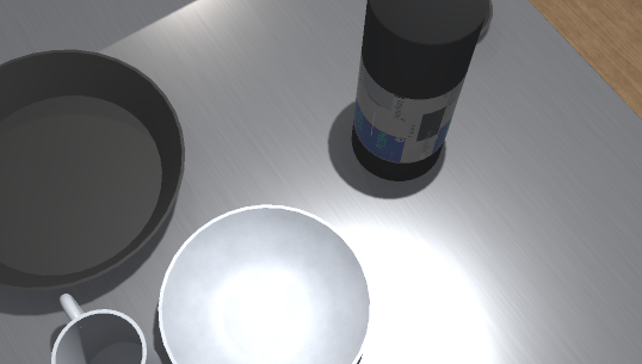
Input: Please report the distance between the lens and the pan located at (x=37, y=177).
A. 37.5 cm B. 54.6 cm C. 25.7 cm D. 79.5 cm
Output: D
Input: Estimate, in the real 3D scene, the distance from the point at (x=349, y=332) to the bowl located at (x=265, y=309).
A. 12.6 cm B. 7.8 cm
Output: B
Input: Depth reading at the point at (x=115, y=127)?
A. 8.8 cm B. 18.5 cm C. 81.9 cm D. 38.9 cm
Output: C
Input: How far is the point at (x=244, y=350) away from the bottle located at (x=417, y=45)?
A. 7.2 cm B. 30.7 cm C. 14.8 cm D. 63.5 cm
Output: B
